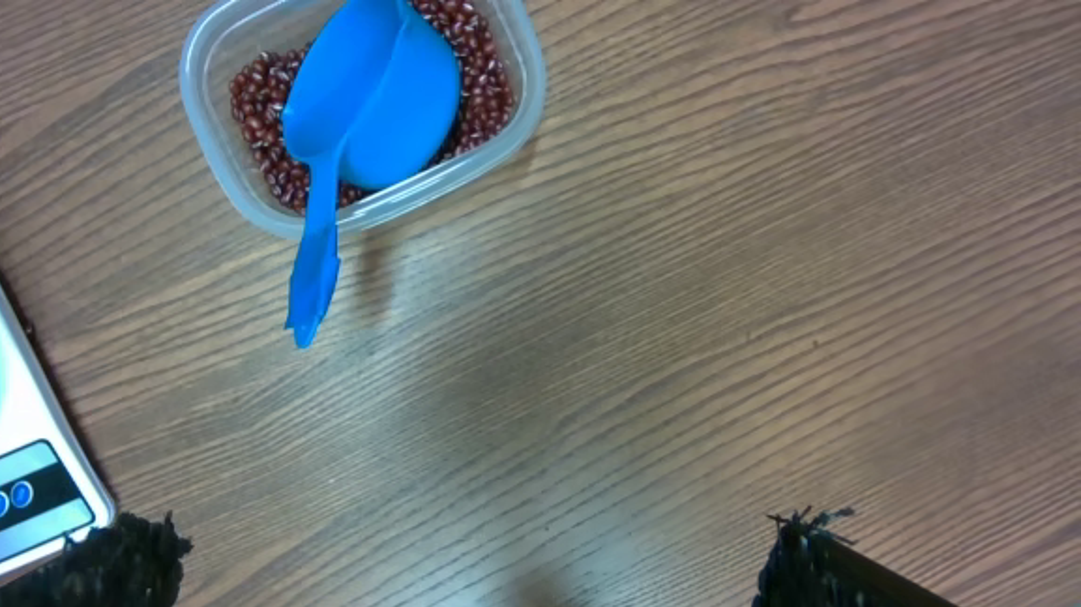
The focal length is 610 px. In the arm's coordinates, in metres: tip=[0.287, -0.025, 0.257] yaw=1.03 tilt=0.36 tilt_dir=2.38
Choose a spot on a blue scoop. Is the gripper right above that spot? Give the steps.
Blue scoop: at (375, 94)
Spot straight below the gripper: (441, 356)
Gap right in the image ≈ -0.030 m
Gap up in the image ≈ 0.122 m
Image right, in the arm's axes = (cos(yaw), sin(yaw)) = (cos(1.03), sin(1.03)) = (0.515, 0.857)
Image up, in the arm's axes = (-sin(yaw), cos(yaw)) = (-0.857, 0.515)
Move = gap right × image right + gap up × image up = -0.030 × (0.515, 0.857) + 0.122 × (-0.857, 0.515) = (-0.120, 0.037) m
New position = tip + move = (0.287, -0.025) + (-0.120, 0.037) = (0.167, 0.012) m
Distance to move = √((-0.120)² + 0.037²) = 0.126 m
Lined up (within 0.02 m)? 0.126 ≥ 0.02, so no
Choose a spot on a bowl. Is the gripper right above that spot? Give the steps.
Bowl: at (270, 34)
Spot straight below the gripper: (441, 356)
Gap right in the image ≈ -0.085 m
Gap up in the image ≈ 0.163 m
Image right, in the arm's axes = (cos(yaw), sin(yaw)) = (cos(1.03), sin(1.03)) = (0.515, 0.857)
Image up, in the arm's axes = (-sin(yaw), cos(yaw)) = (-0.857, 0.515)
Move = gap right × image right + gap up × image up = -0.085 × (0.515, 0.857) + 0.163 × (-0.857, 0.515) = (-0.183, 0.011) m
New position = tip + move = (0.287, -0.025) + (-0.183, 0.011) = (0.104, -0.014) m
Distance to move = √((-0.183)² + 0.011²) = 0.183 m
Lined up (within 0.02 m)? 0.183 ≥ 0.02, so no
